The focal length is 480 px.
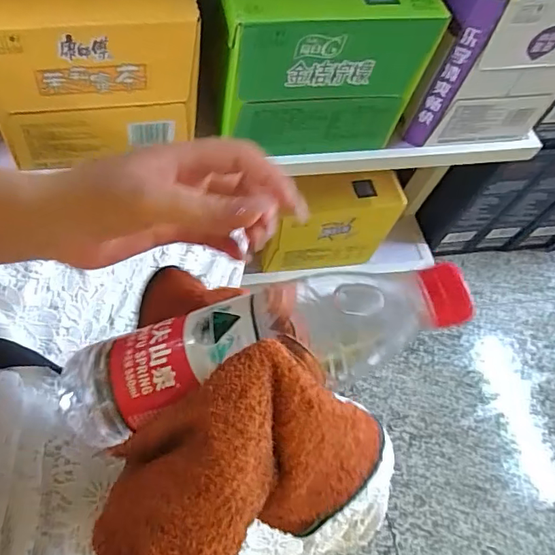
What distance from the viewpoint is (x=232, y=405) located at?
0.715ft

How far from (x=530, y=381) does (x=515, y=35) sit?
29.59 inches

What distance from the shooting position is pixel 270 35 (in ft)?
1.734

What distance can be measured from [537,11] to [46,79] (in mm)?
559

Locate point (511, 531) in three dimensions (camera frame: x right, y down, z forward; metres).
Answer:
(0.403, 0.456, 0.949)

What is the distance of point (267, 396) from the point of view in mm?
225

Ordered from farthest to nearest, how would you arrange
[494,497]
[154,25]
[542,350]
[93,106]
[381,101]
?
[542,350] > [494,497] > [381,101] > [93,106] > [154,25]

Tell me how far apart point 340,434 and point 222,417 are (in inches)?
2.69

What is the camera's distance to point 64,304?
0.446m

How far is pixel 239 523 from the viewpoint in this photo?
0.736ft

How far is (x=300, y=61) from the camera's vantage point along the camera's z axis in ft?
1.868

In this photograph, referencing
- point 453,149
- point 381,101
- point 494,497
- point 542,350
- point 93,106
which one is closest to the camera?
point 93,106

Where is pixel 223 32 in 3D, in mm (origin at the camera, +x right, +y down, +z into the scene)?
(-80, -334, 646)

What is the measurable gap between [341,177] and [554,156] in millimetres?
381

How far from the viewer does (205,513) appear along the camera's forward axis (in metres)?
0.215

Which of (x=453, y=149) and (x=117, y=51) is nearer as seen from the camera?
(x=117, y=51)

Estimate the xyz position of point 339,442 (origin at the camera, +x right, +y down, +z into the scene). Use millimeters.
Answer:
(29, 84, 254)

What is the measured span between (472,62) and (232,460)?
610 mm

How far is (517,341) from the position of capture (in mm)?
1162

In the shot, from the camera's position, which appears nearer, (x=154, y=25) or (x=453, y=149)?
(x=154, y=25)

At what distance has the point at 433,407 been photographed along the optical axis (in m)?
1.033

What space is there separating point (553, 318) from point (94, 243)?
118.2cm

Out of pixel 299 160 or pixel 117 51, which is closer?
pixel 117 51
